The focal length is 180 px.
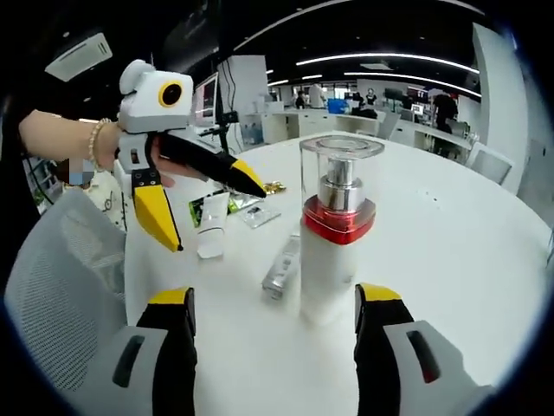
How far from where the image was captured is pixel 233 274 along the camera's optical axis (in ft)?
0.744

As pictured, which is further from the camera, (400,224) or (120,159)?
(400,224)

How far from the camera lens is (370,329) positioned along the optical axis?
0.061 m

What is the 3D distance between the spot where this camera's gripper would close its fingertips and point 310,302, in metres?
0.034

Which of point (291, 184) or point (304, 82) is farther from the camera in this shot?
point (304, 82)

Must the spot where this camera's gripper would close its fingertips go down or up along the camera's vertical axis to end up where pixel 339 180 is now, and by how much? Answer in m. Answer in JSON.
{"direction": "up", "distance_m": 0.069}

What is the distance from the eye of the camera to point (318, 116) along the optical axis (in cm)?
251.4

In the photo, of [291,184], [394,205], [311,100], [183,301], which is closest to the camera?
[183,301]

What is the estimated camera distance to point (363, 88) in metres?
4.325

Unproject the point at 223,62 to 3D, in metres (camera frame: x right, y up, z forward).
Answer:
(-1.278, 3.679, 3.408)

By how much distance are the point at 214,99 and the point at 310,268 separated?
2.563 ft

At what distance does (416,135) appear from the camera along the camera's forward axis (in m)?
1.674

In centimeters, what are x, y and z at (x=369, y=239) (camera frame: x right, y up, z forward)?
(14.4, -4.7, 25.1)

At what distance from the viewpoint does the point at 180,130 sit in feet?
0.576

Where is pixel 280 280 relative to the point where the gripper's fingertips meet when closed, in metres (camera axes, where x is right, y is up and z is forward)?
(-0.006, -0.018, 0.052)

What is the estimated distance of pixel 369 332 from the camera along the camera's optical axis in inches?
2.41

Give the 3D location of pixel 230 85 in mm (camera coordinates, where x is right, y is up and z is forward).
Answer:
(-1082, 3049, 3698)

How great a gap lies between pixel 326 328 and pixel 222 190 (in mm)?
382

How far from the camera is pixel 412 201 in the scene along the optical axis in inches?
12.56

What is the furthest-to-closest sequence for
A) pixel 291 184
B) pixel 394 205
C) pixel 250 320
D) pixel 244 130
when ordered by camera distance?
pixel 244 130, pixel 291 184, pixel 394 205, pixel 250 320

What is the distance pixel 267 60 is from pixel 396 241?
6052mm

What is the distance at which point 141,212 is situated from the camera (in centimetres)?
10.9

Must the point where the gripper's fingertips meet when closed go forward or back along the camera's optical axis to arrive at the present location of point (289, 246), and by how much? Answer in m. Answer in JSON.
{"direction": "forward", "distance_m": 0.092}

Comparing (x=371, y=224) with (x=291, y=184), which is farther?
(x=291, y=184)

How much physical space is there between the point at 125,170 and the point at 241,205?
262 mm

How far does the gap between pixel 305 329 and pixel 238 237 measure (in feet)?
0.596

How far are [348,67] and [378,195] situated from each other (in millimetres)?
6036
